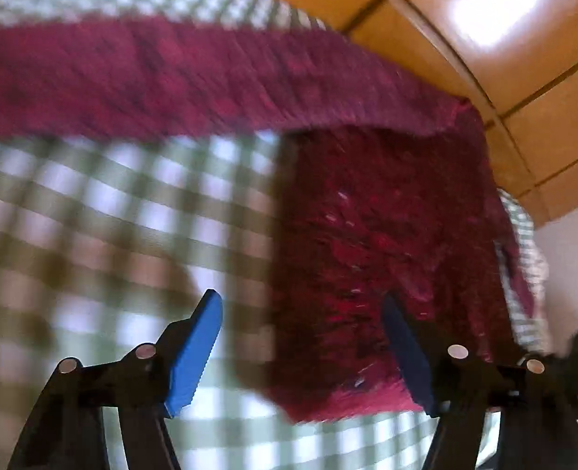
Which one's further back, the point at (x=540, y=113) or the point at (x=348, y=388)?
Answer: point at (x=540, y=113)
whether the point at (x=115, y=290) is farther from the viewer than the point at (x=513, y=181)
Answer: nope
From where this photo was taken, how far away is the point at (x=188, y=392)? In m, please.
Answer: 0.077
What distance is the point at (x=500, y=288) from the camera at? In m, please.
Answer: 0.356
How far would I have to move to get from the point at (x=188, y=392) to the point at (x=348, y=388) in a straight line? In m, please.
Answer: 0.085
How far is the point at (x=540, y=113) to the point at (x=302, y=172)? In m, please.
Answer: 0.726
what is distance of the point at (x=302, y=172) to the camera
In m, please.
Answer: 0.204
